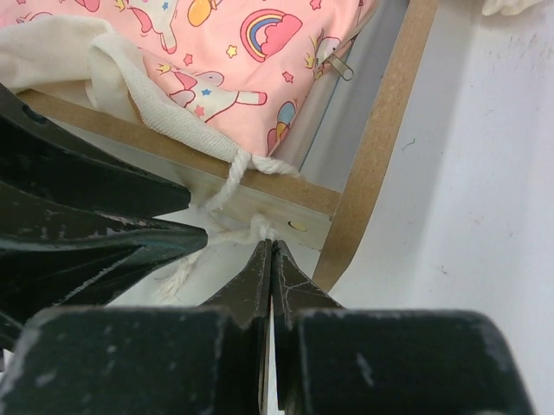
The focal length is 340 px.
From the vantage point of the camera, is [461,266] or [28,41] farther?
[461,266]

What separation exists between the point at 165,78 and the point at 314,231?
0.097 m

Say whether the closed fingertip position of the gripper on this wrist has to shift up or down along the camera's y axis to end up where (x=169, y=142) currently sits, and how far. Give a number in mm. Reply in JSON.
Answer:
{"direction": "up", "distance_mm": 48}

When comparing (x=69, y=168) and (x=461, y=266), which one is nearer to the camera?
(x=69, y=168)

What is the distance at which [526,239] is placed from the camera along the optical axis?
26.0 cm

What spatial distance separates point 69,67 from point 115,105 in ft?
0.095

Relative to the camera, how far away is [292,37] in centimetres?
16.5

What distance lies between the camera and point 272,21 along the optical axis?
17.3cm

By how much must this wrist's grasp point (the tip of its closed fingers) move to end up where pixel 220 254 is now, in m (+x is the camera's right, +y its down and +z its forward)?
(-0.042, 0.019, 0.112)

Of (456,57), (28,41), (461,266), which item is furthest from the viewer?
(456,57)

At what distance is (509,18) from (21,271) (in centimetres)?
45.6

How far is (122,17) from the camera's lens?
7.65 inches

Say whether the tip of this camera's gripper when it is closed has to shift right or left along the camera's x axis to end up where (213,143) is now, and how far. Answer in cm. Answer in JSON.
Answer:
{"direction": "left", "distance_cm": 2.6}

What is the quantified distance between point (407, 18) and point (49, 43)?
164 mm

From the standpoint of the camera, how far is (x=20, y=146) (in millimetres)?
114

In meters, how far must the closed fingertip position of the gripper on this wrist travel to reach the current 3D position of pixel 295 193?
0.026

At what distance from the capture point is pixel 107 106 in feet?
0.536

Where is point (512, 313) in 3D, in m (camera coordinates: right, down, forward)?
(0.169, 0.075, 0.240)

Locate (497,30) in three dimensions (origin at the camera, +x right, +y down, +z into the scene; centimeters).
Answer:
(22.5, -18.2, 34.1)

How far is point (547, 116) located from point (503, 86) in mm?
46

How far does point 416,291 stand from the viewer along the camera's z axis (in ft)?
0.812

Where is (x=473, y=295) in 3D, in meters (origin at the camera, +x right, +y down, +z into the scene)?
(0.144, 0.064, 0.245)

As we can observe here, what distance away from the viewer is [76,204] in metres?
0.145

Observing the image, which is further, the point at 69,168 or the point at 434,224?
the point at 434,224

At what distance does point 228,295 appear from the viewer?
0.087 meters

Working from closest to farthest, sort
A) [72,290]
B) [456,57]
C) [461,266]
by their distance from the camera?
[72,290], [461,266], [456,57]

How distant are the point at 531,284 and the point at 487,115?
0.501 ft
